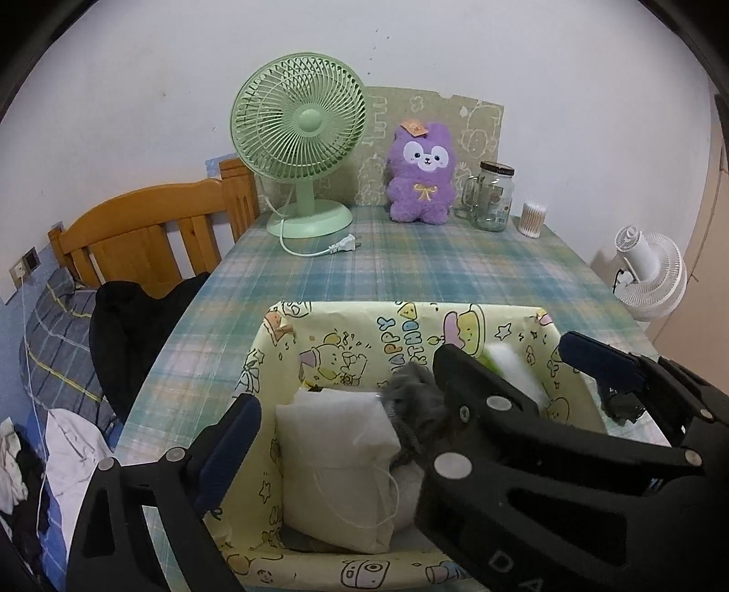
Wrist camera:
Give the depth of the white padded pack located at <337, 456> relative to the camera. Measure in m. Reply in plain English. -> I'd say 0.134 meters.
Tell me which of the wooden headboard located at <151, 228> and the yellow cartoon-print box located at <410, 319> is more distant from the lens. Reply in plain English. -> Farther: the wooden headboard
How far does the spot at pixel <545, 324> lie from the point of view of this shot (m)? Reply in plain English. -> It's roughly 0.169 meters from the lens.
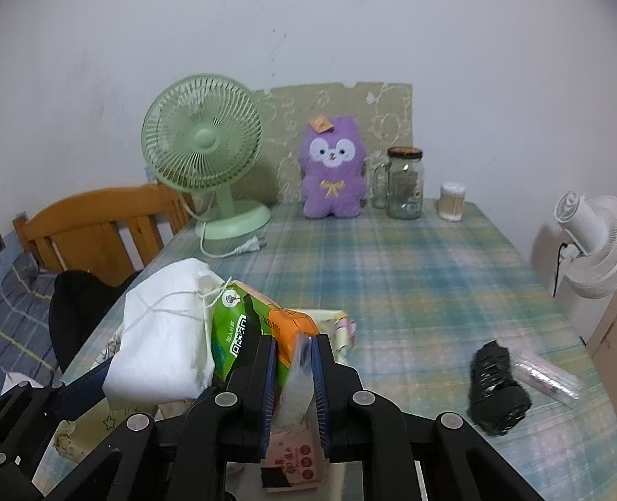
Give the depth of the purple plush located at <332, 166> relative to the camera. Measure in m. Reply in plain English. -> I'd say 0.548 meters.
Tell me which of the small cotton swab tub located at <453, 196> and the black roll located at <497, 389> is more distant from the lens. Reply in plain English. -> Farther: the small cotton swab tub
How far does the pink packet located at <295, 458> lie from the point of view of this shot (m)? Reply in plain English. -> It's roughly 0.178 meters from the lens.
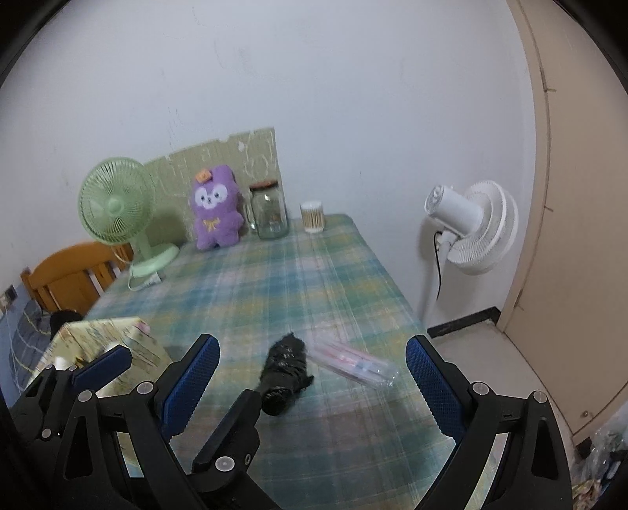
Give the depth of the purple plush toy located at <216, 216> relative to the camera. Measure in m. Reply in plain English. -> I'd say 0.566 meters.
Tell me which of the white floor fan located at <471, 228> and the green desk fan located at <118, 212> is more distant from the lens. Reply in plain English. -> Farther: the white floor fan
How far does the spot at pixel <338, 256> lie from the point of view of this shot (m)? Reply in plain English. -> It's roughly 0.483 meters from the lens.
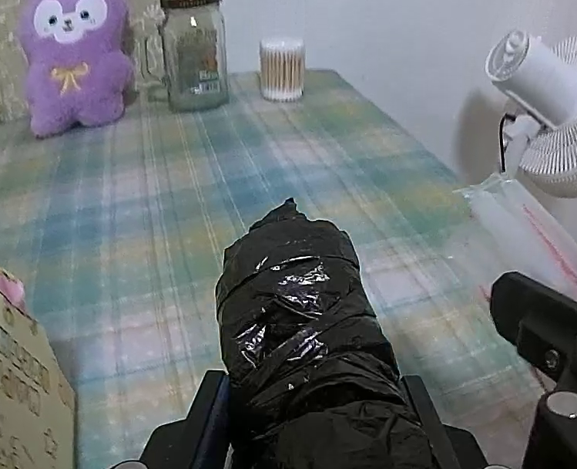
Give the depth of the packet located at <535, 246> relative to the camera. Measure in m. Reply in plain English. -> I'd say 0.123 meters.
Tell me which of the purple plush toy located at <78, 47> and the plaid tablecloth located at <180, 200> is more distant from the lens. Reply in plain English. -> Farther: the purple plush toy
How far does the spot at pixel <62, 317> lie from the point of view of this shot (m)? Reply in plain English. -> It's roughly 0.283 meters from the lens.
